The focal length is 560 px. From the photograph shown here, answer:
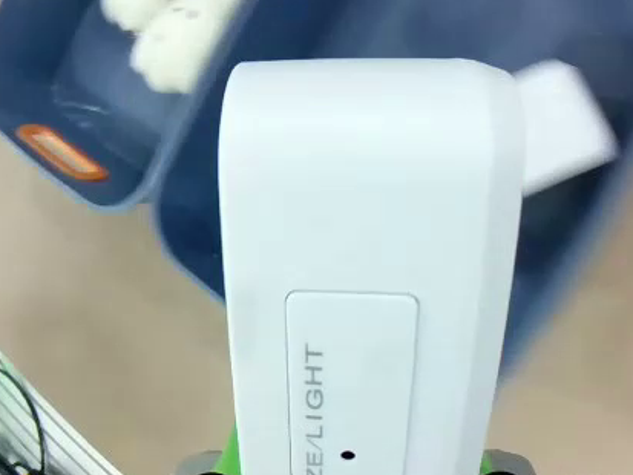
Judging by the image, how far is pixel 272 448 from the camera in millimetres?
105

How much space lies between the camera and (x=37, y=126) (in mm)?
375

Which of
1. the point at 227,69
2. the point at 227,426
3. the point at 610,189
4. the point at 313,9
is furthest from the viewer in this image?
the point at 227,426

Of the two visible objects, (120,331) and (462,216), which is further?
(120,331)

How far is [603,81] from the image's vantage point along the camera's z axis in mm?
294

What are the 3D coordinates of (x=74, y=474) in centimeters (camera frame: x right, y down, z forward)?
(-33.6, 31.9, 66.3)

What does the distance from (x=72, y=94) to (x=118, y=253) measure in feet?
0.469

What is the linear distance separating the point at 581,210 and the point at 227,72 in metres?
0.213

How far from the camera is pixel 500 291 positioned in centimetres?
9.4

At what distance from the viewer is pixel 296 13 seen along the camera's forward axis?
311mm

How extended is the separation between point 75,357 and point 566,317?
391 mm

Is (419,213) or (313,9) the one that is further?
(313,9)

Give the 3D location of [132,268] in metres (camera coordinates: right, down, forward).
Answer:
(-0.144, 0.023, 0.418)

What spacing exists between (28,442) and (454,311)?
31.15 inches

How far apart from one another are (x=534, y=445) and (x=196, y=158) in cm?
27.3

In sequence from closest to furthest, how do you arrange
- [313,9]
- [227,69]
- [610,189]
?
[610,189] → [227,69] → [313,9]

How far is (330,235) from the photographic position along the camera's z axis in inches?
3.60

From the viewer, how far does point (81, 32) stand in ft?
1.376

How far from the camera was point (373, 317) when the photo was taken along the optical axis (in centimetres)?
9.5

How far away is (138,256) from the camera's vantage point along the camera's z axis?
1.363ft

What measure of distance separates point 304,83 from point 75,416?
1.506ft

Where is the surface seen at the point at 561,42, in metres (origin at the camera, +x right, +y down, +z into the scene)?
(0.148, -0.122, 0.302)

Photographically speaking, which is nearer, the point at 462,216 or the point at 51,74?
the point at 462,216
